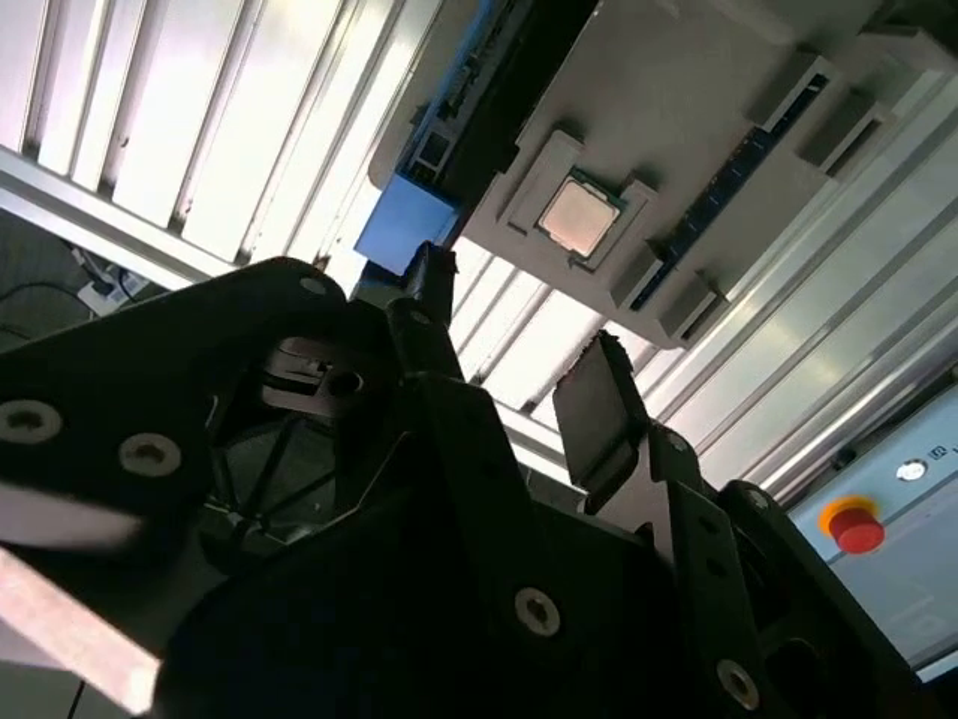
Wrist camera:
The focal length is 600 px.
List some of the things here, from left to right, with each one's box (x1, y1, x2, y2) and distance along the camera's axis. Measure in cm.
blue plastic block: [355, 175, 458, 276]; 16.5 cm
red emergency stop button: [829, 506, 885, 554]; 37.3 cm

